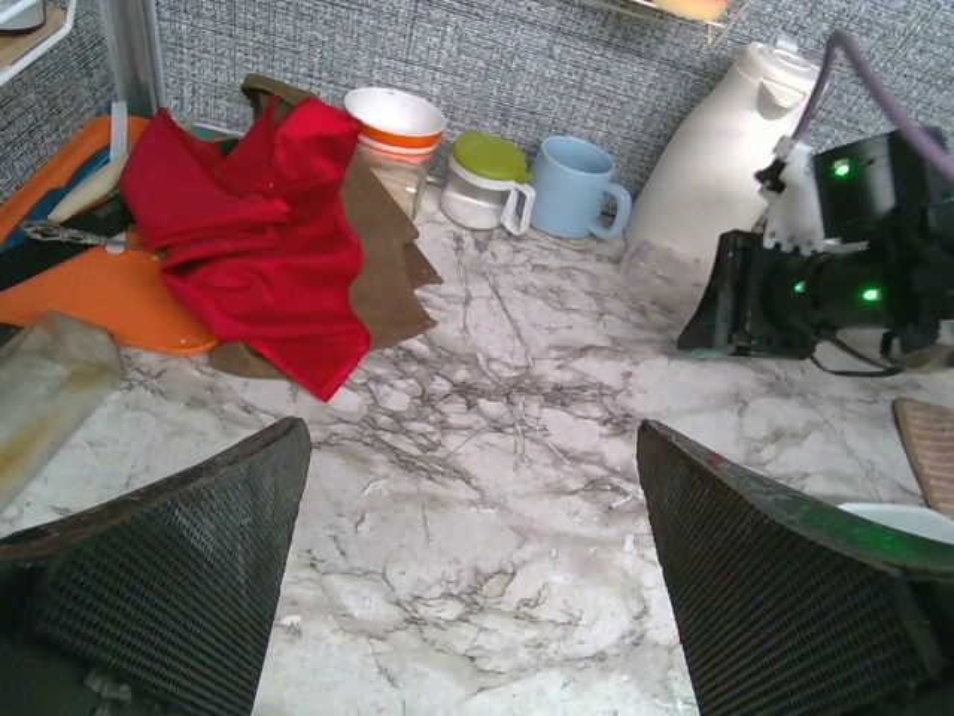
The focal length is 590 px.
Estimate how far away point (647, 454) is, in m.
0.139
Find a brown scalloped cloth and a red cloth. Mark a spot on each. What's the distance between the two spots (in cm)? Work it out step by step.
Brown scalloped cloth: at (926, 425), depth ≈ 63.0 cm
Red cloth: at (263, 260), depth ≈ 47.7 cm
Difference in the image plane ≈ 68.3 cm
Depth difference = 63.0 − 47.7 = 15.3 cm
Total distance = √(difference in the image plane² + depth difference²) = √(68.3² + 15.3²) = 70.0 cm
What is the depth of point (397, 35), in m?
0.659
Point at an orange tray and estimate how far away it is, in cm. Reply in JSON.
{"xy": [105, 290], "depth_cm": 48.1}
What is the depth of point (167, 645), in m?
0.083
